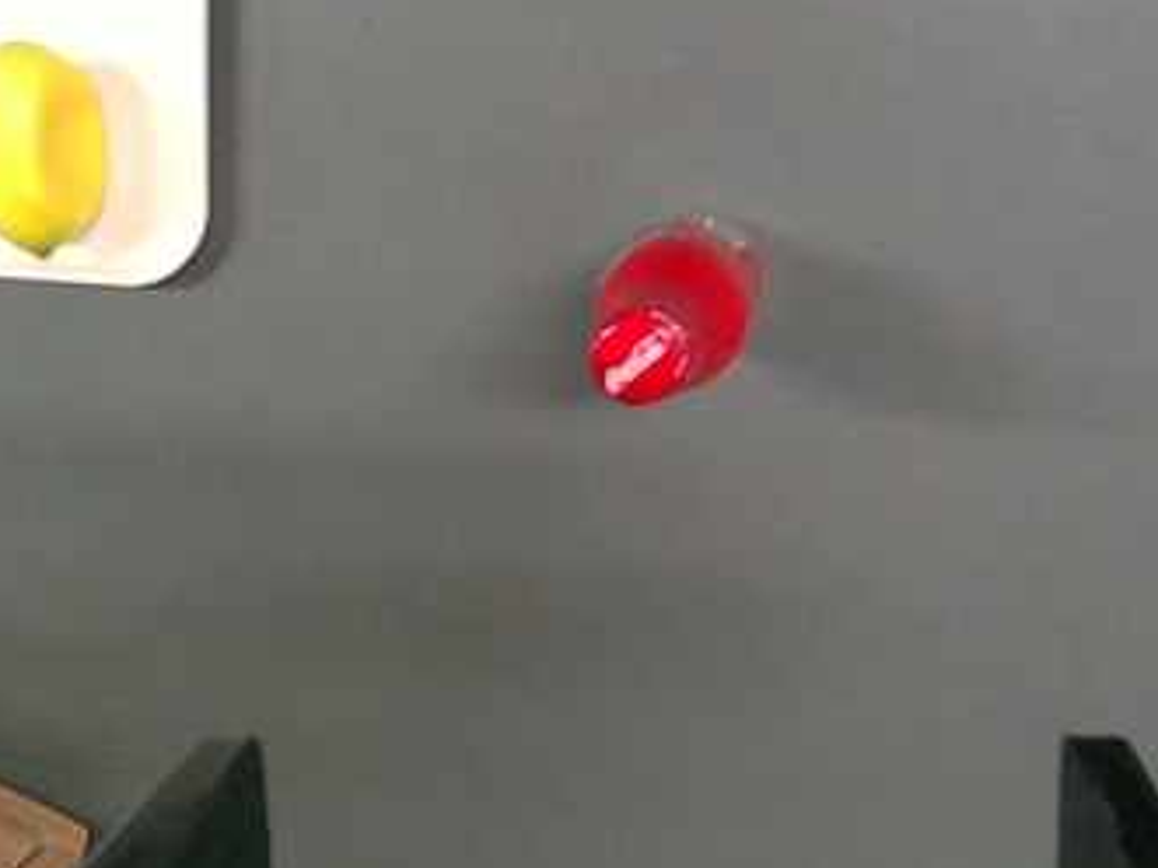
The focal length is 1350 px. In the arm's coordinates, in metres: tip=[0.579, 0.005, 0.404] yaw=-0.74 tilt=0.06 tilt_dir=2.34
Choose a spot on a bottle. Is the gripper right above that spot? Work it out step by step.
Bottle: pixel (673, 306)
Where the gripper would land: (775, 305)
Gap right in the image ≈ -0.029 m
Gap up in the image ≈ 0.015 m
Image right, in the arm's axes = (cos(yaw), sin(yaw)) = (cos(-0.74), sin(-0.74)) = (0.738, -0.674)
Image up, in the arm's axes = (-sin(yaw), cos(yaw)) = (0.674, 0.738)
Move = gap right × image right + gap up × image up = -0.029 × (0.738, -0.674) + 0.015 × (0.674, 0.738) = (-0.011, 0.031) m
Target = tip + move = (0.579, 0.005) + (-0.011, 0.031) = (0.568, 0.036) m
Length of the move = √((-0.011)² + 0.031²) = 0.033 m
Lined up (within 0.02 m)? 0.033 ≥ 0.02, so no
